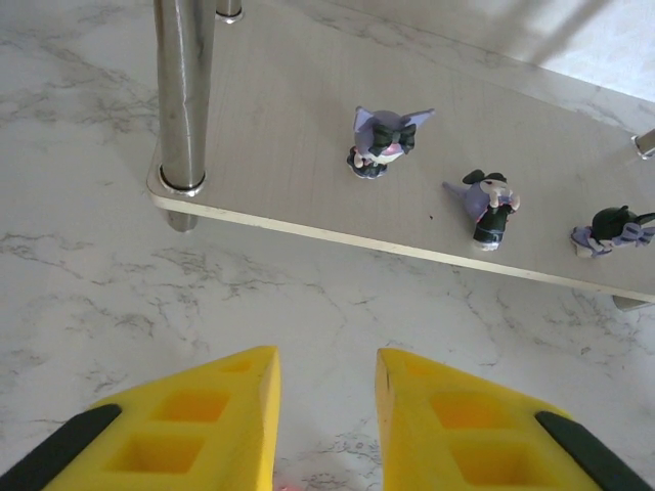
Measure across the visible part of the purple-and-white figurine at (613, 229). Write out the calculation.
Actual span ≈ 3.2 cm
Opposite edges: (608, 208), (617, 246)
Apparent span = √((617 - 608)² + (246 - 208)²) = 39 px
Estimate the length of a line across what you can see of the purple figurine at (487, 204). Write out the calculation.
Actual span ≈ 5.1 cm
Opposite edges: (471, 173), (503, 232)
Apparent span = √((503 - 471)² + (232 - 173)²) = 67 px
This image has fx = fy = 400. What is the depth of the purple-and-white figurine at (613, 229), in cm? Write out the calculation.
Distance from the camera = focal length × actual span / apparent span = 400 × 3.2 / 39 = 32.8 cm
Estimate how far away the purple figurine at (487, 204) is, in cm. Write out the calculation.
Distance from the camera = focal length × actual span / apparent span = 400 × 5.1 / 67 = 30.4 cm
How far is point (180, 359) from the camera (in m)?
0.273
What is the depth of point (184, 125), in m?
0.199
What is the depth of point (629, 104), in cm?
60.1
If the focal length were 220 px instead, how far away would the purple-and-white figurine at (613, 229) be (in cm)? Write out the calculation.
Distance from the camera = focal length × actual span / apparent span = 220 × 3.2 / 39 = 18.1 cm
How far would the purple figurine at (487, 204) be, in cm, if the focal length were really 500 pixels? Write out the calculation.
Distance from the camera = focal length × actual span / apparent span = 500 × 5.1 / 67 = 38.1 cm
